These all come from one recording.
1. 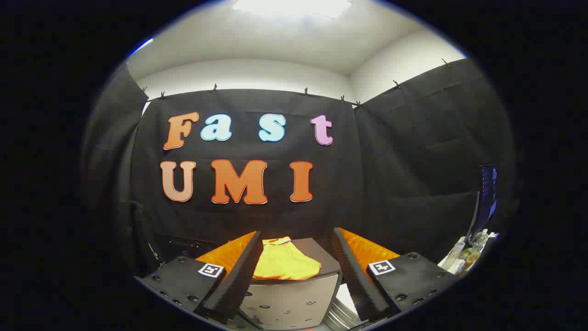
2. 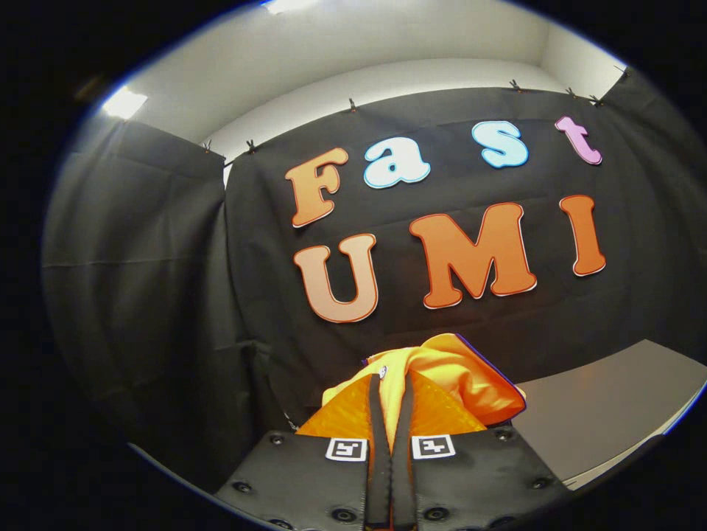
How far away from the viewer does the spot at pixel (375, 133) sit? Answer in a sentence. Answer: The distance between the lens and the spot at pixel (375, 133) is 101.0 cm.
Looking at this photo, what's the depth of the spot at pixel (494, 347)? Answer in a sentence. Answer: In camera coordinates, the spot at pixel (494, 347) has a depth of 70.2 cm.
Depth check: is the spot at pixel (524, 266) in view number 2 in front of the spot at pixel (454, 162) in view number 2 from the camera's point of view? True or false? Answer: true
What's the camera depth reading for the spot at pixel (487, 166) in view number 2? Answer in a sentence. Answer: The spot at pixel (487, 166) in view number 2 has a depth from the camera of 78.5 cm.
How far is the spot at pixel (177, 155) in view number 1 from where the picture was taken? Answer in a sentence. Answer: The distance from the camera to the spot at pixel (177, 155) in view number 1 is 94.5 cm.
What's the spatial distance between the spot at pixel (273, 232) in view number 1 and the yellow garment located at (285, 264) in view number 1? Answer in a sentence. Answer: The yellow garment located at (285, 264) in view number 1 lies at a distance from the spot at pixel (273, 232) in view number 1 of about 66.9 cm.
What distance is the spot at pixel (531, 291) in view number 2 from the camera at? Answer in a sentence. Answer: The photo places the spot at pixel (531, 291) in view number 2 at a depth of 67.5 cm.
